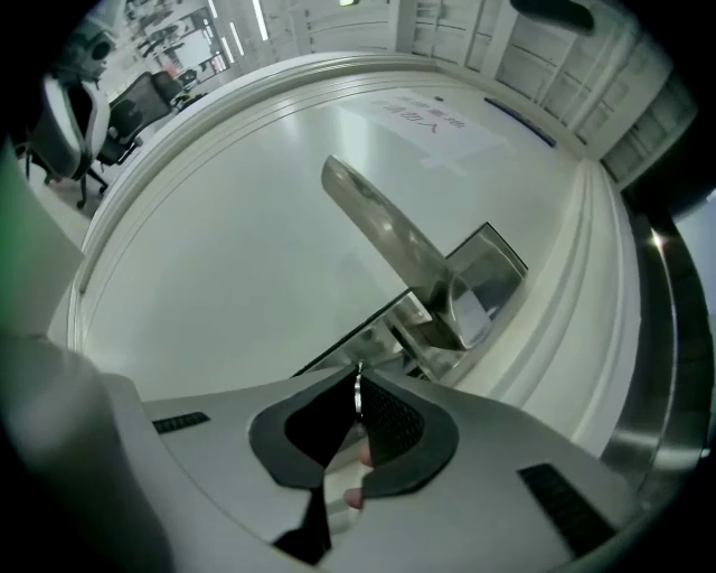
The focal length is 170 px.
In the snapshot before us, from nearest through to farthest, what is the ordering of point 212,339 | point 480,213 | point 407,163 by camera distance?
point 212,339 < point 480,213 < point 407,163

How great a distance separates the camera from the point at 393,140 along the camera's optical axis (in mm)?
204

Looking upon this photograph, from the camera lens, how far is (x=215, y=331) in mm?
131

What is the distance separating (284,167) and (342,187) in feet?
0.580

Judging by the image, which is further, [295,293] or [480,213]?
[480,213]

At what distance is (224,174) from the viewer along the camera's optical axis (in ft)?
0.672

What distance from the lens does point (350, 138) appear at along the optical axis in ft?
0.687

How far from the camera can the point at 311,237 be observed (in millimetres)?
156

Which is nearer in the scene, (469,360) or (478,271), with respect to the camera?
(469,360)

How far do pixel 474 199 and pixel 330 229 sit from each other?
172 mm

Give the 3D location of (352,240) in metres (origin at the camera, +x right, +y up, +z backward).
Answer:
(-0.006, 0.041, -0.153)

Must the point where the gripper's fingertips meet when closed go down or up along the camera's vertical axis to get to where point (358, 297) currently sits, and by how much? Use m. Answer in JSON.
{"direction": "up", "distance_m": 0.042}

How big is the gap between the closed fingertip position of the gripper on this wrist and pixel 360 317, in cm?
3.8

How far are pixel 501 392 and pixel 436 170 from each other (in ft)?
0.789

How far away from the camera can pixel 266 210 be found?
0.171m

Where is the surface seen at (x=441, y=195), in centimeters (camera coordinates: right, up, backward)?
(9.3, 10.1, -16.8)

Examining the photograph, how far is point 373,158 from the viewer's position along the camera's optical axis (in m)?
0.191

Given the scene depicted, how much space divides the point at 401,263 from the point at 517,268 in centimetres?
15.2

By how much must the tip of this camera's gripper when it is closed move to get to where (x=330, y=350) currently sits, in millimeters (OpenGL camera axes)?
(-15, 1, -18)

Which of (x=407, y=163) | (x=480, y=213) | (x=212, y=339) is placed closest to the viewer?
(x=212, y=339)

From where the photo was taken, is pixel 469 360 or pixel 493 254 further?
pixel 493 254

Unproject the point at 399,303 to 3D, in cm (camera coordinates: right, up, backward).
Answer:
(3.2, -1.6, -13.2)

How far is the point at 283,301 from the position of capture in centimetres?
13.8

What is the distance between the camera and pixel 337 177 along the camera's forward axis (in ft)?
0.288

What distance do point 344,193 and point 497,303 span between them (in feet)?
0.506

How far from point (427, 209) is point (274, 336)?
19.0 centimetres

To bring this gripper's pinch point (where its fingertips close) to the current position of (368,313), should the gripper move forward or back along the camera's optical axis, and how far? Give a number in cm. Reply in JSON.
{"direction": "forward", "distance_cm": 2.6}
